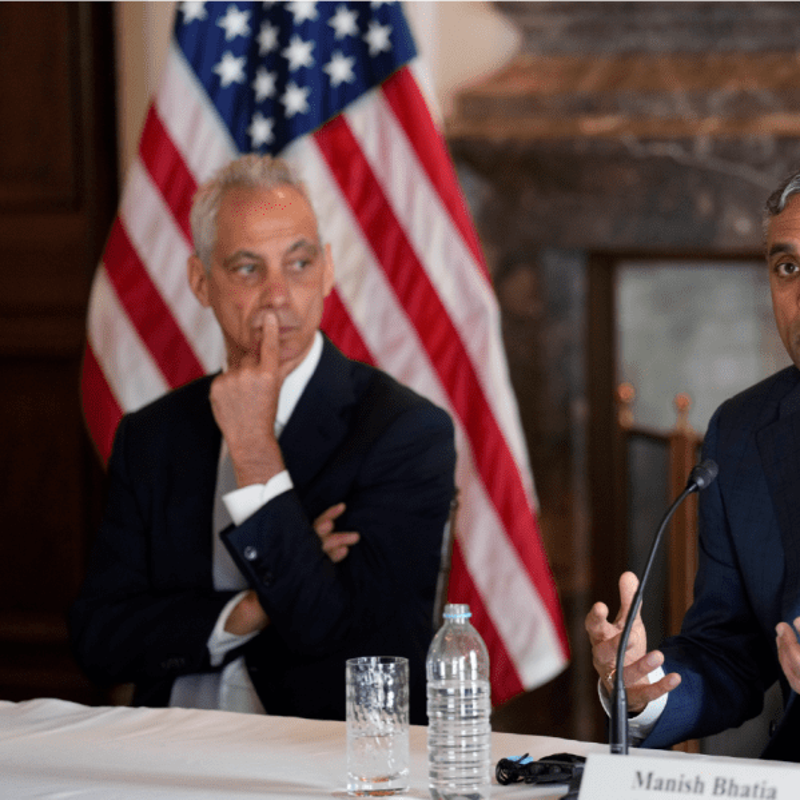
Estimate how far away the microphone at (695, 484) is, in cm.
554.3
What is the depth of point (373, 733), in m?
5.617
